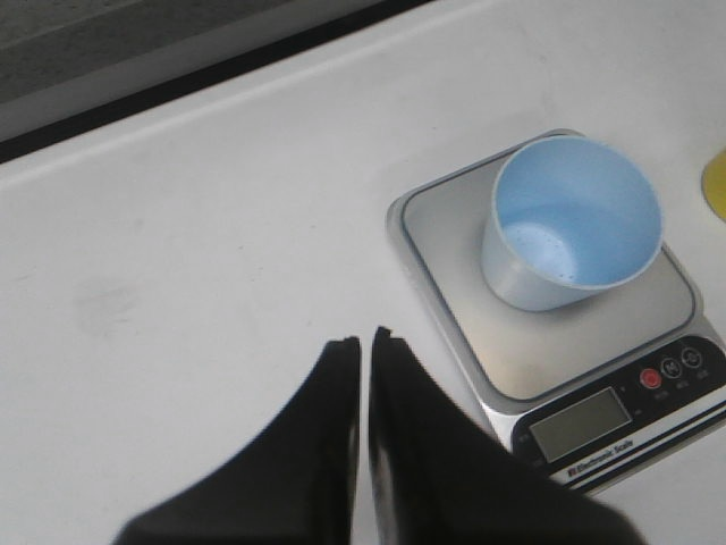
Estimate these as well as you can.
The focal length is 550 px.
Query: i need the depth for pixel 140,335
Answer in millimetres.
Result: 350 millimetres
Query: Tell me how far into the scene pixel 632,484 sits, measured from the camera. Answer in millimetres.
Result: 319 millimetres
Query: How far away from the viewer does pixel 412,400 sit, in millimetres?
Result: 89 millimetres
